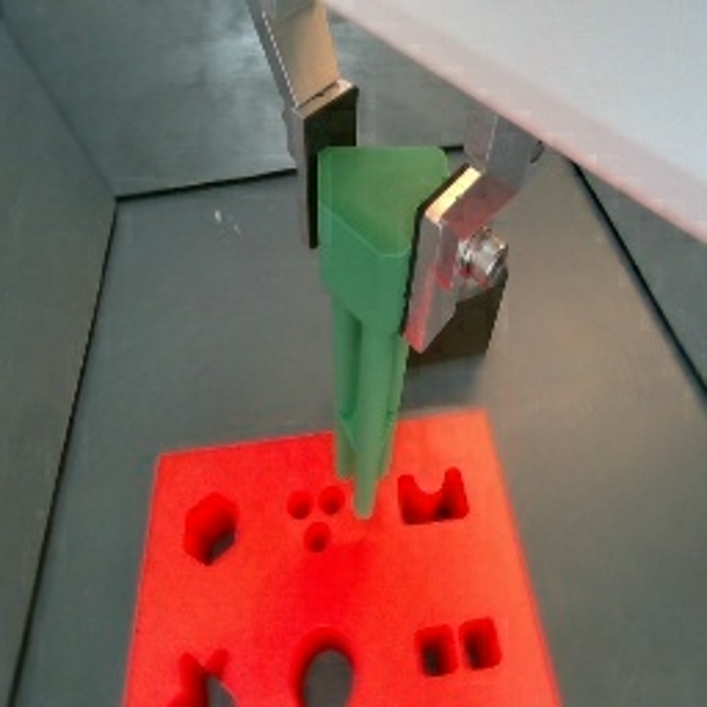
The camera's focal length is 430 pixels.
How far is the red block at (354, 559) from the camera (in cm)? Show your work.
Physical size ≈ 22.9 cm
Edge pixels: (144, 559), (520, 559)
Size in pixels = 520 - 144 = 376 px
Distance = focal length × physical size / size in pixels = 430 × 22.9 / 376 = 26.2 cm
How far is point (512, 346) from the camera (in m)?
0.39
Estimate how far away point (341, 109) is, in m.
0.14
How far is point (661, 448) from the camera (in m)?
0.34
